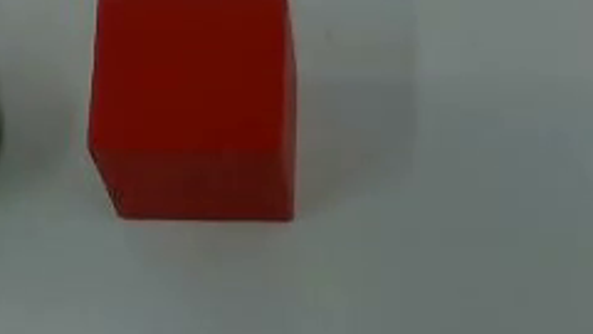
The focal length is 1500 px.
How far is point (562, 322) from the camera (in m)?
0.399
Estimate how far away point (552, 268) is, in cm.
40.5
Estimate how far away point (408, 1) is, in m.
0.435
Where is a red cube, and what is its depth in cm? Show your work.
Pixel: (193, 63)
Edge pixels: (92, 102), (292, 102)
Size in pixels = 292 - 92 = 200 px
Real size ~ 4.9 cm
Distance from the camera = focal length * real size / size in pixels = 1500 * 4.9 / 200 = 36.8 cm
